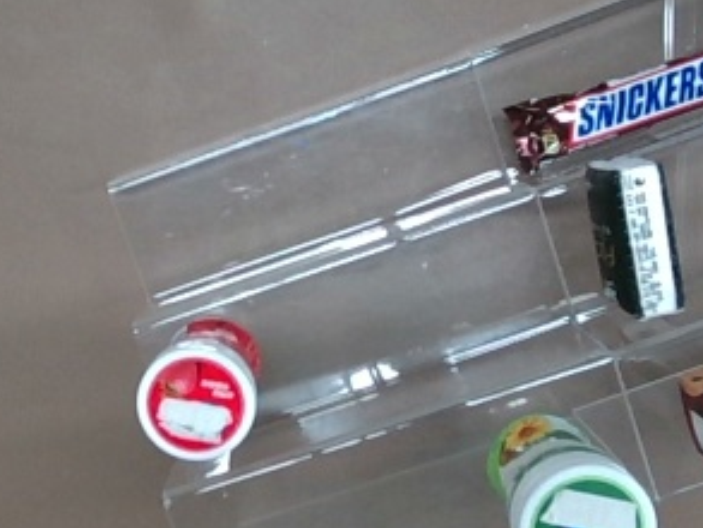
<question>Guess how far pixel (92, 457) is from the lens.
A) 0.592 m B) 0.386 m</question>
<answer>A</answer>
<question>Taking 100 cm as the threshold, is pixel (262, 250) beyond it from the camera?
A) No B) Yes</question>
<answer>A</answer>
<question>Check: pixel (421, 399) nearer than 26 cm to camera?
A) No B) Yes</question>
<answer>A</answer>
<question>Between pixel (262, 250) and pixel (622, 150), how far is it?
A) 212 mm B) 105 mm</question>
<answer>A</answer>
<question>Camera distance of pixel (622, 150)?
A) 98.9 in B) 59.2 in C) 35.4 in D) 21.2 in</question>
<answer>D</answer>
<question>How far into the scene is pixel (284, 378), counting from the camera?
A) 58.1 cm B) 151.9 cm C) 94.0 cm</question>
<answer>A</answer>
